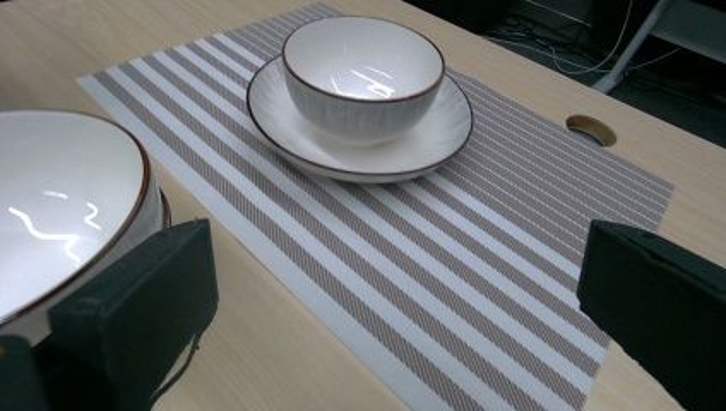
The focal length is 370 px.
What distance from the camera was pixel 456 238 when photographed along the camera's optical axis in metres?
0.260

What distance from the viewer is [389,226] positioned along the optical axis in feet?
0.852

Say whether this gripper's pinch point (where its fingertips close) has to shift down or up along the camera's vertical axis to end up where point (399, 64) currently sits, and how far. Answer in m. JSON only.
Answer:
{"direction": "up", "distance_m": 0.115}

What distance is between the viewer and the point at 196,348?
0.193m

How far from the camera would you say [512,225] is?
0.273 metres

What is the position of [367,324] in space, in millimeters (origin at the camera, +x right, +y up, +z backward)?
(3, -68, -213)

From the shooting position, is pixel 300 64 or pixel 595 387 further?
pixel 300 64

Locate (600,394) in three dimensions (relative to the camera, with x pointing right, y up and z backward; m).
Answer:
(0.130, -0.104, -0.202)

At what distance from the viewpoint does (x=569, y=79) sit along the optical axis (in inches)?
16.93

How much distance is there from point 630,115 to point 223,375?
452 mm

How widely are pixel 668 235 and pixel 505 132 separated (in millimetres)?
150

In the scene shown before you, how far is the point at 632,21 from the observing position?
160.1 cm

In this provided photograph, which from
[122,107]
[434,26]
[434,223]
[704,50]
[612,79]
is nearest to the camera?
[434,223]

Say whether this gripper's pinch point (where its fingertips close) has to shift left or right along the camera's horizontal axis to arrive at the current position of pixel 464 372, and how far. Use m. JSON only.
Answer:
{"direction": "right", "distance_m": 0.047}

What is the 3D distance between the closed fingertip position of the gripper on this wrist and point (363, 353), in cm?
11.6

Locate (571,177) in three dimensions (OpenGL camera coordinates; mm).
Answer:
(178, 24, -316)

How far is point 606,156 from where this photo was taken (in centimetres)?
34.1

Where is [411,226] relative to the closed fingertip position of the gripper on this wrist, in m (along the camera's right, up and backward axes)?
(0.026, -0.009, -0.149)

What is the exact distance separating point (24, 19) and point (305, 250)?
40.6 cm

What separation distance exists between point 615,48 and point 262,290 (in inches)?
79.41

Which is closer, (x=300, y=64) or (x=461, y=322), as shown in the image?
(x=461, y=322)

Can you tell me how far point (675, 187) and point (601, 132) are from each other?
87 mm

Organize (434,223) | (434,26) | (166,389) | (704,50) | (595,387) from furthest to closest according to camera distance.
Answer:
(704,50), (434,26), (434,223), (595,387), (166,389)

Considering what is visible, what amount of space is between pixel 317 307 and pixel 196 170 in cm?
14.1

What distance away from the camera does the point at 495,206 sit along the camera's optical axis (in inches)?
11.19

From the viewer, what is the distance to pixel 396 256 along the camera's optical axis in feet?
0.804

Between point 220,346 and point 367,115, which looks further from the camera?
point 367,115
